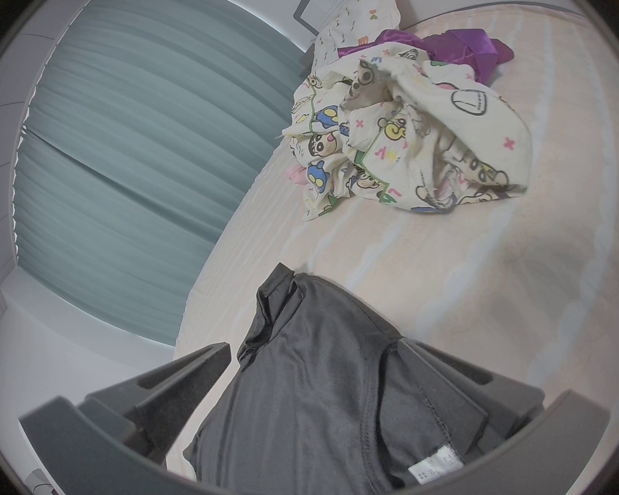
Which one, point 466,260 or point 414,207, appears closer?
point 466,260

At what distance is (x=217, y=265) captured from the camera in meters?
0.774

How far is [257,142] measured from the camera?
123.5cm

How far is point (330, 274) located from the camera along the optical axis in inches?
8.05

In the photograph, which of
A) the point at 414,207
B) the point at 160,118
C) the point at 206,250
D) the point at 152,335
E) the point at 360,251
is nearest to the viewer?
the point at 414,207

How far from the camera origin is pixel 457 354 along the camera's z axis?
8.5cm

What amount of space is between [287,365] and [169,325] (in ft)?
7.644

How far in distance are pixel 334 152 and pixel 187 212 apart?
1.472 metres

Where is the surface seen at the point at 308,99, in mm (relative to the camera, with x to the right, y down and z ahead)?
(-2, -211, 220)

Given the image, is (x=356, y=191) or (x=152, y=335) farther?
(x=152, y=335)

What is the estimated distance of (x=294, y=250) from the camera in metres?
0.292

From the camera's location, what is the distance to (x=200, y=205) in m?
1.291

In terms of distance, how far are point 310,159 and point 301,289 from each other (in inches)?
6.10

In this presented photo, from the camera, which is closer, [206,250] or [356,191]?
[356,191]

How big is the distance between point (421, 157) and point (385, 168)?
0.032 m

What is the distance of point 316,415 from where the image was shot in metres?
0.121

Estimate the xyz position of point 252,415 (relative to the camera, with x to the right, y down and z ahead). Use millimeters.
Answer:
(-77, 223, 183)

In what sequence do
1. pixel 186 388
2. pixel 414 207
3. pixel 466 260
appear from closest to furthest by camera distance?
1. pixel 186 388
2. pixel 466 260
3. pixel 414 207

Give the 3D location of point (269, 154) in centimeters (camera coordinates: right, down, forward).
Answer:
(-30.5, -71.6, 131.2)

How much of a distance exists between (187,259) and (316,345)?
1689mm

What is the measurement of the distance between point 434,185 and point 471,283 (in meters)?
0.079

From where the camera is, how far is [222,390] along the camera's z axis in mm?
271

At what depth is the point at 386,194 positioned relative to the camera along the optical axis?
0.461 ft
